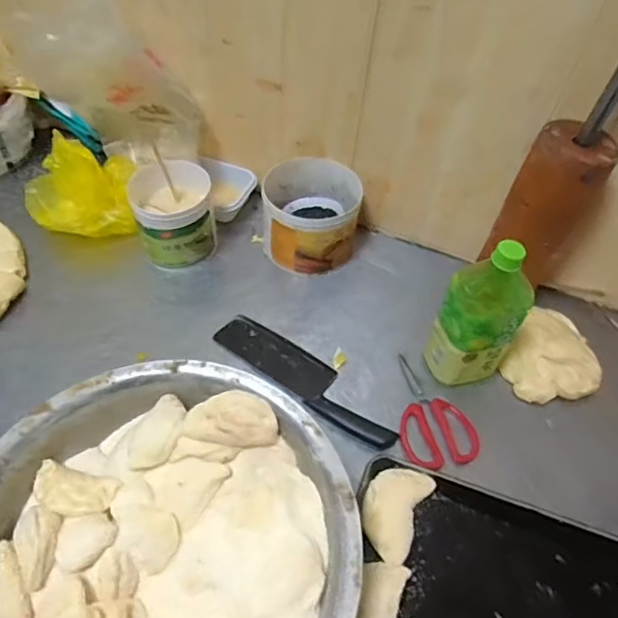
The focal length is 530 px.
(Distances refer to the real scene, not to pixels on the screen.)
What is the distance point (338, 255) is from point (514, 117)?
312mm

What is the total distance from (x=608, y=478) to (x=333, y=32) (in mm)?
653

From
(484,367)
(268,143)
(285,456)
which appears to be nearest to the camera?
(285,456)

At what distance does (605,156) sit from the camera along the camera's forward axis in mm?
597

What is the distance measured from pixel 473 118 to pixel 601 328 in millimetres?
373

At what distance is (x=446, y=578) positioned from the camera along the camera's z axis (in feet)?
1.85

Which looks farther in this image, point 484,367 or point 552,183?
point 484,367

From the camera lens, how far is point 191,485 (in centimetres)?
53.2

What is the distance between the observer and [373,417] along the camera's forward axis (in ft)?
2.22

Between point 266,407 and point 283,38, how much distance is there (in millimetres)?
495

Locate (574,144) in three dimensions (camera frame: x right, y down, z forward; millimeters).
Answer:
(303, -187, 603)

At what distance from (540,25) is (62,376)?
0.71 meters

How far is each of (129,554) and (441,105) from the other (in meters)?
0.64

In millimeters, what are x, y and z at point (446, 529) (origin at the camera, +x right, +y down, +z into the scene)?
(153, 247, 591)

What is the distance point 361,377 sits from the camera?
2.354ft

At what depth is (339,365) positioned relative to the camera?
72.5cm

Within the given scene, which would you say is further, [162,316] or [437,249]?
[437,249]

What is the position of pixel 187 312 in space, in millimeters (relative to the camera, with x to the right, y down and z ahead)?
(-180, 5, 785)

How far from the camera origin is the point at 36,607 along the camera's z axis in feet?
1.56

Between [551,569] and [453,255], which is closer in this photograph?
[551,569]

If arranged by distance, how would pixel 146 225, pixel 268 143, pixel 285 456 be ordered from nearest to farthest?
pixel 285 456 → pixel 146 225 → pixel 268 143

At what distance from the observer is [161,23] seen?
0.75 m

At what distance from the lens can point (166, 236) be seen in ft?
2.49
